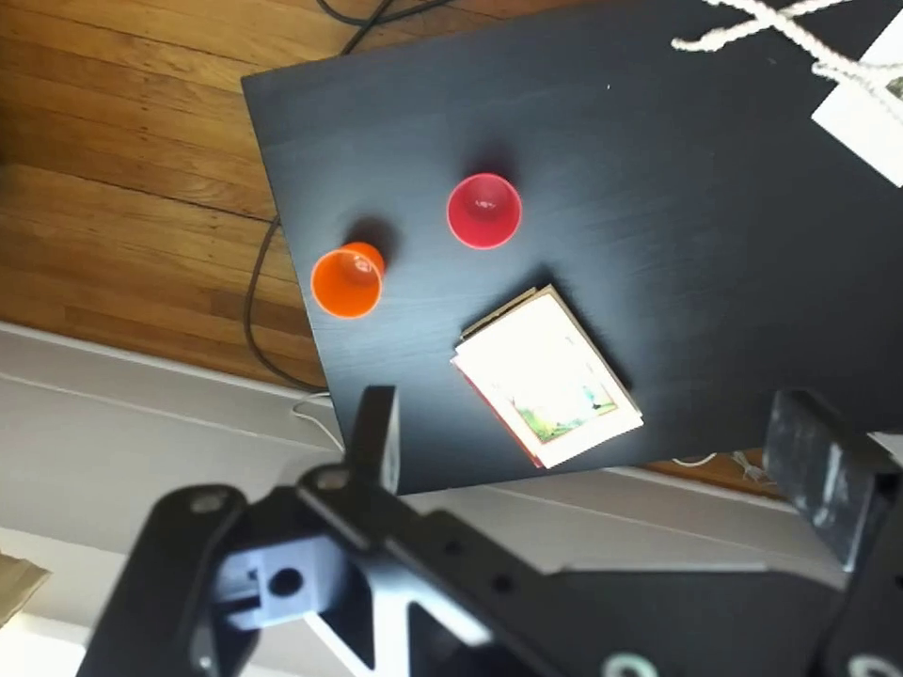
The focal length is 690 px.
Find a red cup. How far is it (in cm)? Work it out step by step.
Pixel: (485, 200)
Edges: (484, 173), (484, 248)
Span in pixels = 248 - 173 = 75 px
Physical span: about 8.7 cm
Depth = focal length * physical span / span in pixels = 690 * 8.7 / 75 = 80.0 cm
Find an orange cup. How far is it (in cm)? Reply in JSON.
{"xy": [347, 271], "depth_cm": 81.8}
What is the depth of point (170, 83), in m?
1.203
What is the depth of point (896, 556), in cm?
8.9
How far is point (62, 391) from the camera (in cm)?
119.7
